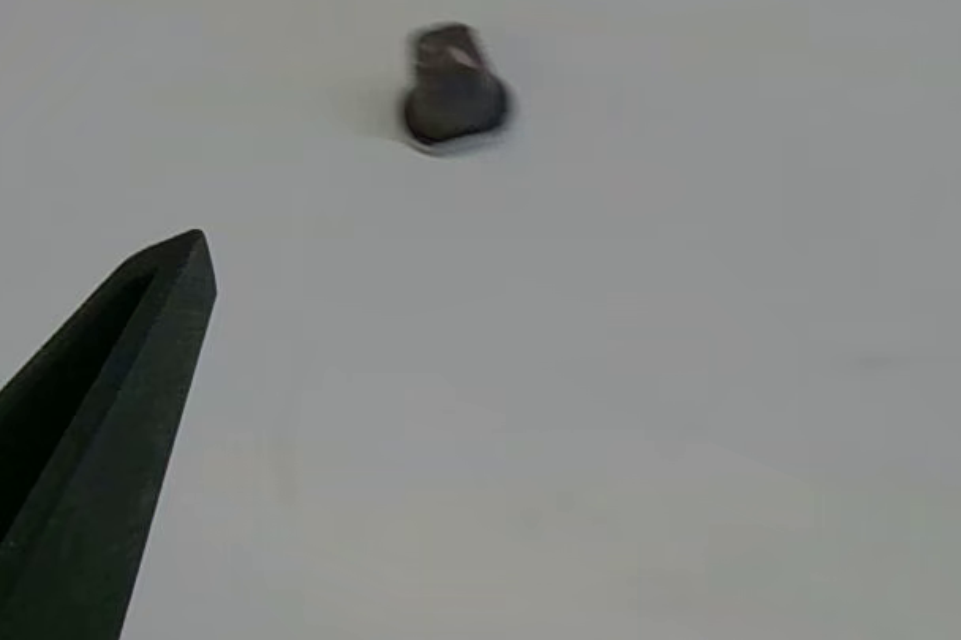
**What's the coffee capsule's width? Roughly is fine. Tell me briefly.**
Probably around 0.03 metres.

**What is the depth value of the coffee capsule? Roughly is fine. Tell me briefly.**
About 0.28 metres from the camera.

